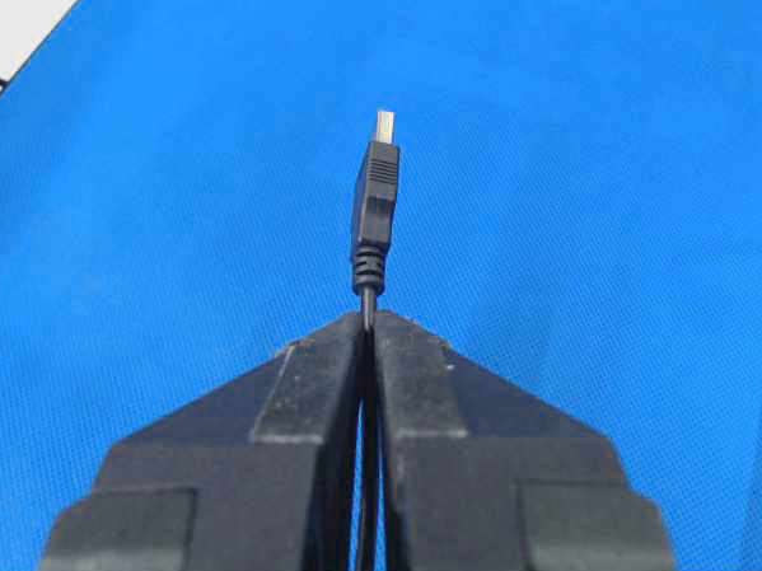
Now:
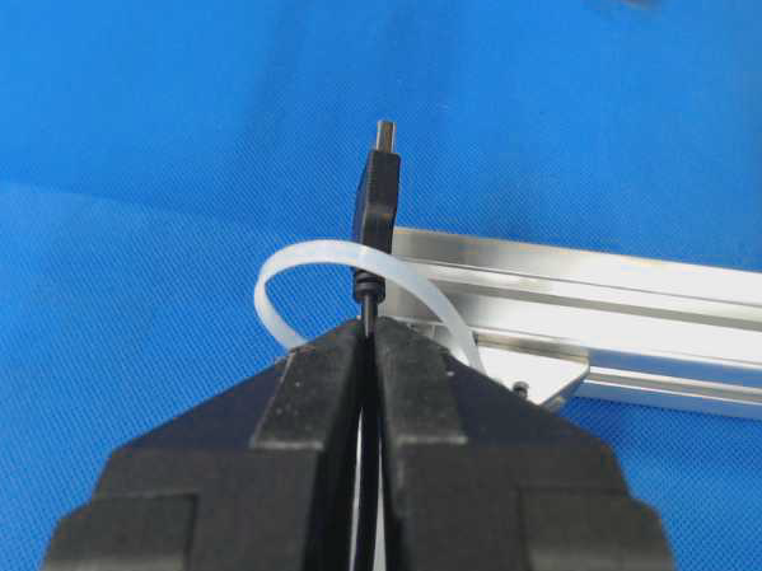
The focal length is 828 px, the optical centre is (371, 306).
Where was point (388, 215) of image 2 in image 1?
moved
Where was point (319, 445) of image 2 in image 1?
on the gripper
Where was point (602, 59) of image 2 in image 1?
out of view
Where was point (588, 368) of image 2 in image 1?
out of view
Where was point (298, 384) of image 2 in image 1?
on the gripper
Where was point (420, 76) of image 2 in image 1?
out of view
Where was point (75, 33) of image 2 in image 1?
out of view
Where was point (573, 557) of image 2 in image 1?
on the gripper
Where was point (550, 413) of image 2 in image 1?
on the gripper
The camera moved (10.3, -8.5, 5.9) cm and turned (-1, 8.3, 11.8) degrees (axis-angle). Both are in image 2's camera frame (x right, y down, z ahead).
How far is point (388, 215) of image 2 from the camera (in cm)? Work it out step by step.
Match in image 1: it moved, so can't triangulate
Estimated depth: about 14.6 cm
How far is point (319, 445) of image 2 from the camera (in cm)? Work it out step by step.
Match in image 1: it moves with the camera, so can't triangulate
Estimated depth: about 9.4 cm
